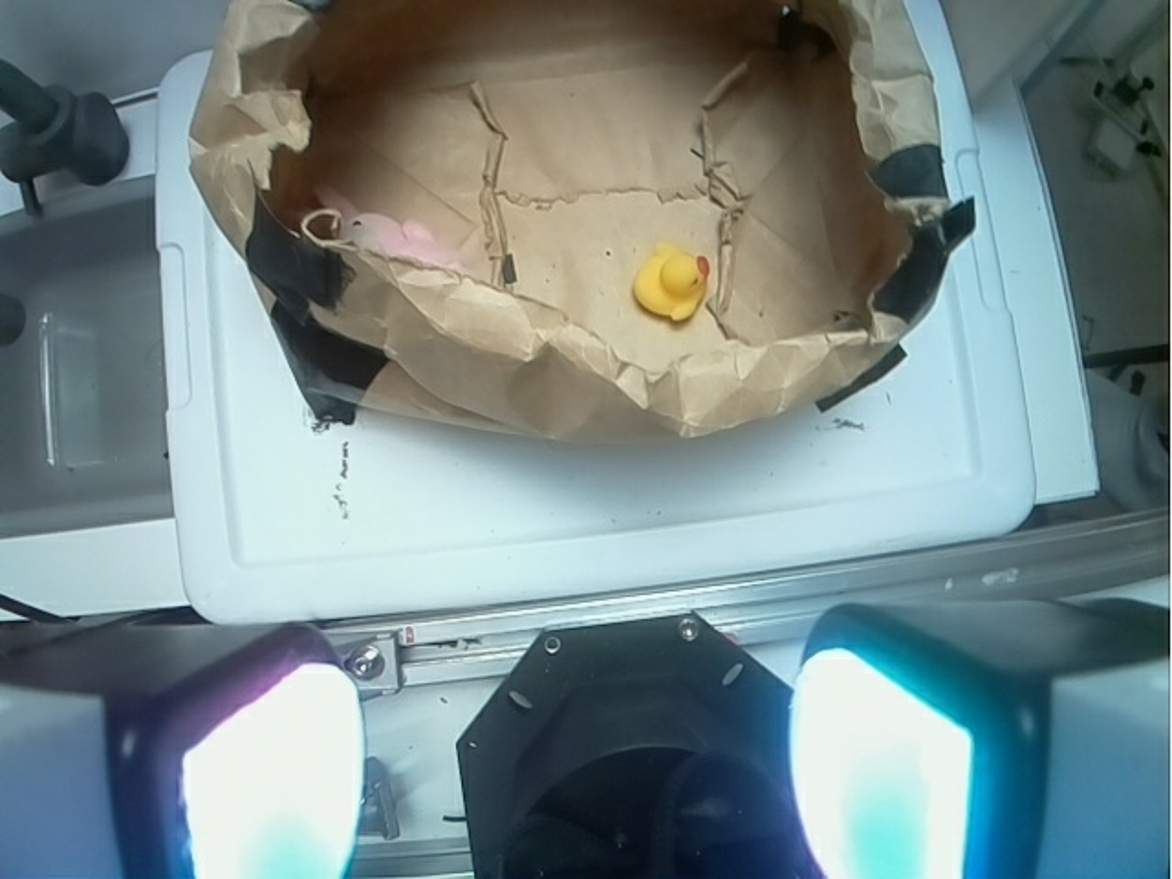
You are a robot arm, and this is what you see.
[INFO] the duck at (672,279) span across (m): 0.031
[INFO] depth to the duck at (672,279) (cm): 26.7
